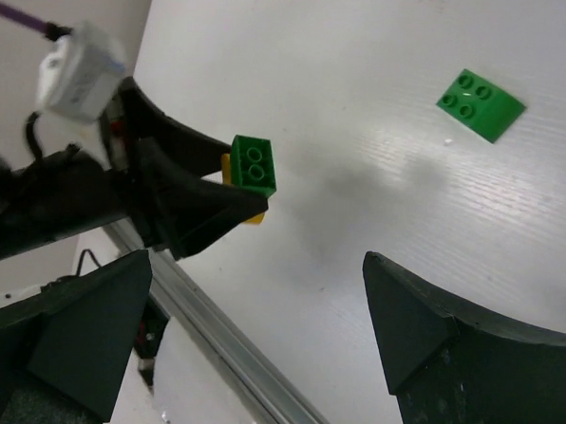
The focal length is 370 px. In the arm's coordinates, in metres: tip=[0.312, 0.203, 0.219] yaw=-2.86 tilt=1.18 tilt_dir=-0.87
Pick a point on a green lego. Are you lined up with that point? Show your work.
Green lego: at (474, 101)
Where the gripper would land if lowered straight down: (443, 262)
Gap right in the picture ≈ 0.036 m
Gap up in the picture ≈ 0.114 m
Picture right, in the arm's axes = (cos(yaw), sin(yaw)) = (cos(-2.86), sin(-2.86)) = (-0.961, -0.278)
Picture up, in the arm's axes = (-sin(yaw), cos(yaw)) = (0.278, -0.961)
Move = gap right × picture right + gap up × picture up = 0.036 × (-0.961, -0.278) + 0.114 × (0.278, -0.961) = (-0.003, -0.120) m
Target = tip + move = (0.312, 0.203) + (-0.003, -0.120) = (0.309, 0.083) m
Distance to move = √((-0.003)² + (-0.120)²) = 0.120 m
Lined up (within 0.02 m)? 0.120 ≥ 0.02, so no
